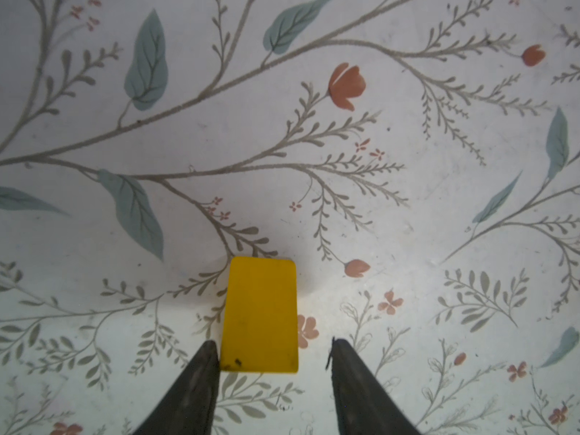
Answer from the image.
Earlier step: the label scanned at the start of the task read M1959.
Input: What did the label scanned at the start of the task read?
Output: M1959
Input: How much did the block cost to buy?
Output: Can't tell from the photo
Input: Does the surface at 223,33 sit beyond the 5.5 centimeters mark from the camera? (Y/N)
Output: Y
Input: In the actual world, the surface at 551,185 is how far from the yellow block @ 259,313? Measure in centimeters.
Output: 14.6
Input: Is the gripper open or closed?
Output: The gripper is open.
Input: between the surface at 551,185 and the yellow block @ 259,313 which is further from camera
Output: surface at 551,185
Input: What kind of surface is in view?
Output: A pale surface with a leaf and flower pattern
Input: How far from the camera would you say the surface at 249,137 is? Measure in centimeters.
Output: 9.8
